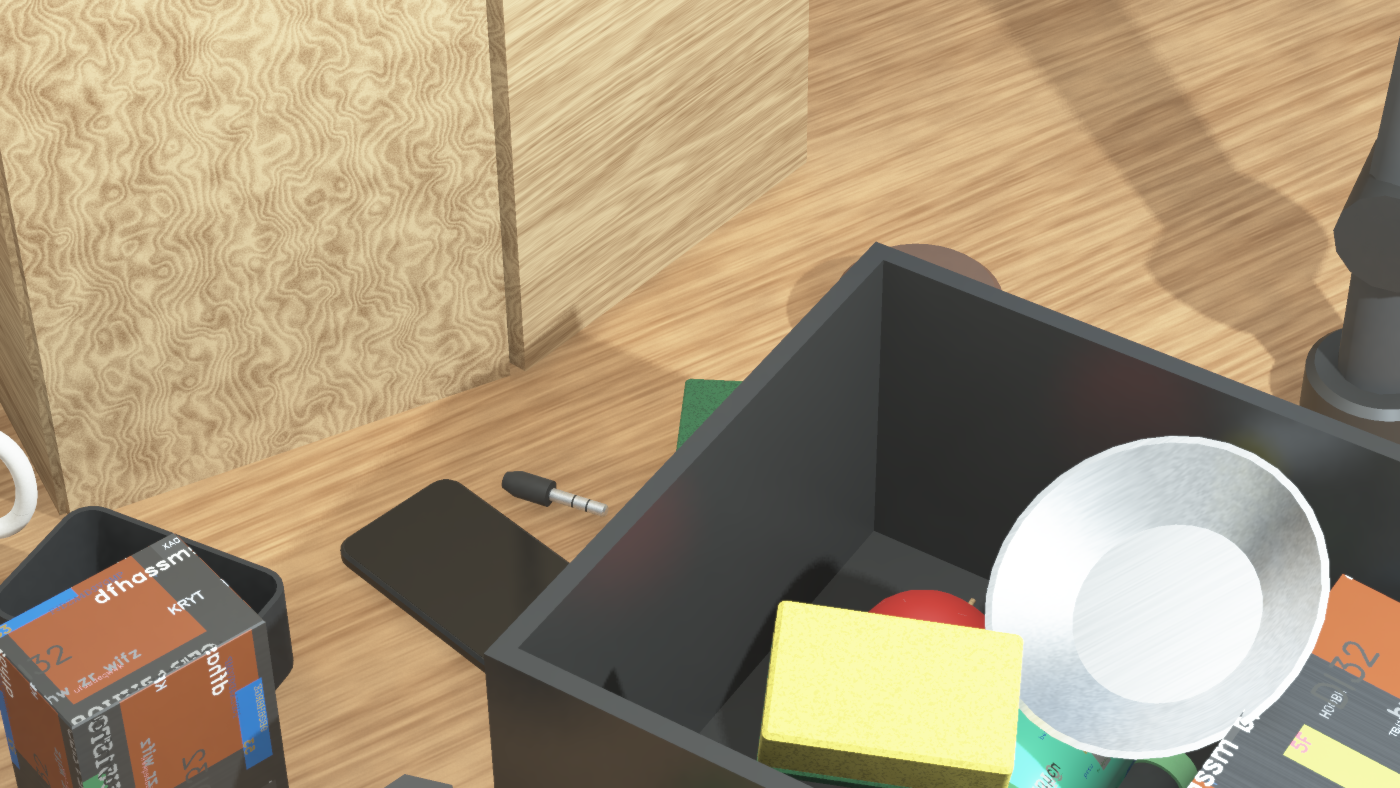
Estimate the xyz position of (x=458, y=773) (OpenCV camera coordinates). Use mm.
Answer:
(-107, 168, 1445)

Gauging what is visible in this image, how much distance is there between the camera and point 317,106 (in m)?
1.483

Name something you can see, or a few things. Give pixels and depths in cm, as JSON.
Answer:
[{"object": "sponge", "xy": [889, 701], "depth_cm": 126.3}, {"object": "plate", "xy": [1160, 596], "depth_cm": 132.1}]

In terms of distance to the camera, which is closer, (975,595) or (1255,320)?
(975,595)

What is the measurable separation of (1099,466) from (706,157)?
1.347 ft

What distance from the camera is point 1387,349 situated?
1555 mm

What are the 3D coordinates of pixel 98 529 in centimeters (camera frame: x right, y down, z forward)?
(-27.9, 6.3, 151.0)

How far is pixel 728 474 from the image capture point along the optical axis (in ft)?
4.531

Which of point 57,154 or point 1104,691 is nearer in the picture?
point 1104,691

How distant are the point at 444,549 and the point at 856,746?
13.61 inches

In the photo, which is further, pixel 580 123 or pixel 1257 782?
pixel 580 123

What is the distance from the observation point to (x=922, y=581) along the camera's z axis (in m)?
1.527

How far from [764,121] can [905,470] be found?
0.276m

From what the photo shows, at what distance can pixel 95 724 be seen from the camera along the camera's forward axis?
1.268 metres

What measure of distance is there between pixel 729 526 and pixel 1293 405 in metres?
0.245

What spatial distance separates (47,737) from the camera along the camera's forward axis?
129.2cm

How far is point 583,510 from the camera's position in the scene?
1.562 meters

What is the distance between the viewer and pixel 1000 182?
1758mm
